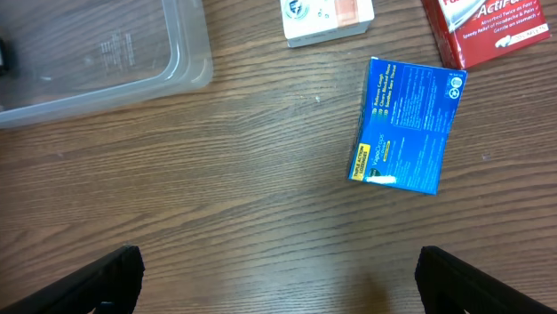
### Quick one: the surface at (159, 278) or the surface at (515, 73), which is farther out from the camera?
the surface at (159, 278)

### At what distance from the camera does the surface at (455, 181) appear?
around 28.4 centimeters

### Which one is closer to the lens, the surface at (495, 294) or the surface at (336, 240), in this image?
the surface at (495, 294)

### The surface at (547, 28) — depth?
around 23.2 centimeters

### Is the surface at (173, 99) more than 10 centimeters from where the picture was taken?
yes

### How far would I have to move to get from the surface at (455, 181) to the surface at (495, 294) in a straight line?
around 25.5 centimeters

